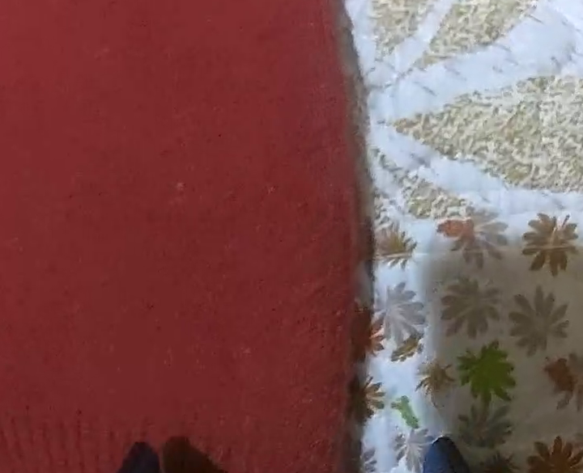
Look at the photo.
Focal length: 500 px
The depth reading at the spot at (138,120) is 15.0 centimetres.
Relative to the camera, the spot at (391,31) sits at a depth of 13.5 centimetres.
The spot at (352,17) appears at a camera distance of 13.8 centimetres.
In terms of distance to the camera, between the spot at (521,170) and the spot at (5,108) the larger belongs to the spot at (5,108).
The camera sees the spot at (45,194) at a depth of 15.8 centimetres.
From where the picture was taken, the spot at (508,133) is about 12.1 centimetres away.
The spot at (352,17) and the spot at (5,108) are 13.4 centimetres apart.
